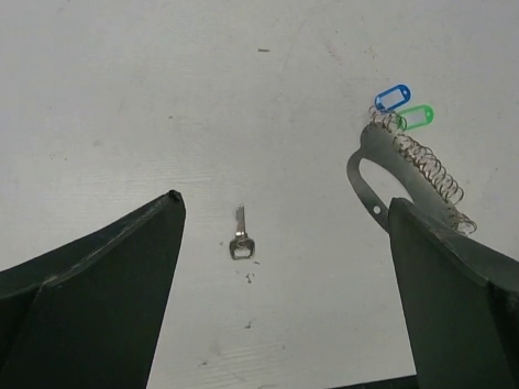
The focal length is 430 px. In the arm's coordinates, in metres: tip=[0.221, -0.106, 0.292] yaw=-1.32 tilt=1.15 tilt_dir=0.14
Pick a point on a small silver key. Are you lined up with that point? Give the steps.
Small silver key: pixel (242, 248)
Spot straight below the gripper: (223, 242)
Gap right in the image ≈ 0.018 m
Gap up in the image ≈ -0.006 m
Image right, in the arm's axes = (cos(yaw), sin(yaw)) = (cos(-1.32), sin(-1.32)) = (0.248, -0.969)
Image up, in the arm's axes = (-sin(yaw), cos(yaw)) = (0.969, 0.248)
Move = gap right × image right + gap up × image up = 0.018 × (0.248, -0.969) + (-0.006) × (0.969, 0.248) = (-0.001, -0.019) m
Target = tip + move = (0.221, -0.106) + (-0.001, -0.019) = (0.220, -0.125) m
Length of the move = √((-0.001)² + (-0.019)²) = 0.019 m
Lined up (within 0.02 m)? 0.019 < 0.02, so yes
